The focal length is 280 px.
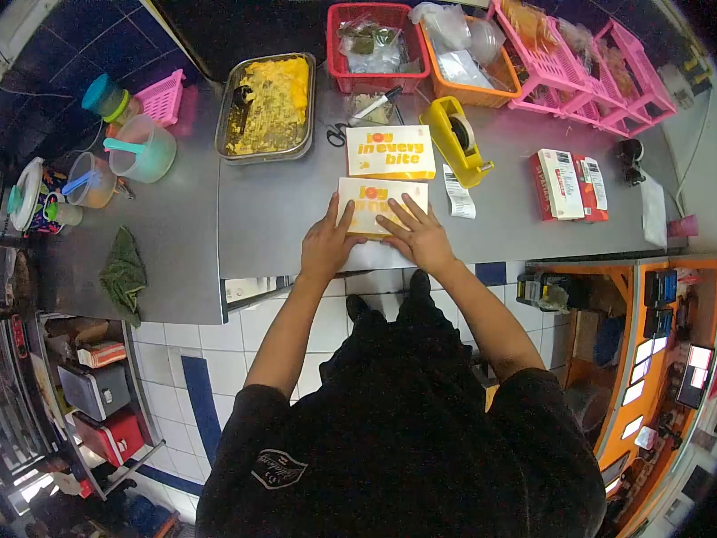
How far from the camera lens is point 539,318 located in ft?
4.629

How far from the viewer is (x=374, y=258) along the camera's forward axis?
2.920 feet

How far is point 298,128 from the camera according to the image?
54.6cm

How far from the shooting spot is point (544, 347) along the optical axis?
1.408 m

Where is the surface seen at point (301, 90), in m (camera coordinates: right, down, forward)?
(-0.119, -0.388, 0.499)

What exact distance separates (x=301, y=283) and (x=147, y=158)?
489 mm

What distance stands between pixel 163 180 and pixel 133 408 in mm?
1835

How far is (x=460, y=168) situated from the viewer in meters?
0.537

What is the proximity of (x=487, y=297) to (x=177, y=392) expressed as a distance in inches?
75.24

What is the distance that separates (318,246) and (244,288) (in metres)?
0.669

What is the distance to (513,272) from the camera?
141.8 centimetres

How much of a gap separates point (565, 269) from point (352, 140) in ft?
3.833

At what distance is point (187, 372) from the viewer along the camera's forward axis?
1.416 m

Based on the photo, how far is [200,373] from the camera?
1.420 meters

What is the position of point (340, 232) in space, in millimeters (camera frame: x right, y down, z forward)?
(-33, -66, 498)

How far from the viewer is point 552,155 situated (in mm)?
511

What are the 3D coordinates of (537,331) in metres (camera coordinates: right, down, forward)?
(1.132, 0.392, 1.438)
